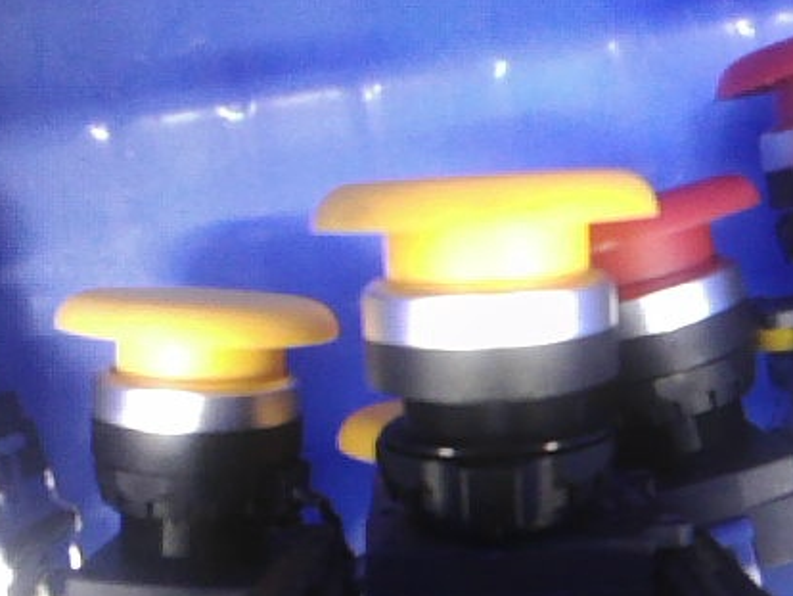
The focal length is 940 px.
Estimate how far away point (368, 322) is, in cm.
10.9
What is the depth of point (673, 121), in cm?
15.6
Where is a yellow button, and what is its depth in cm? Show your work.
Pixel: (510, 230)
Edge pixels: (483, 176), (488, 287)
Apparent size = sqrt((488 - 483)^2 + (287 - 176)^2) = 111 px
Physical size ≈ 1.2 cm
Distance = focal length * physical size / apparent size = 940 * 1.2 / 111 = 10.2 cm
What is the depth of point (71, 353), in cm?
15.8
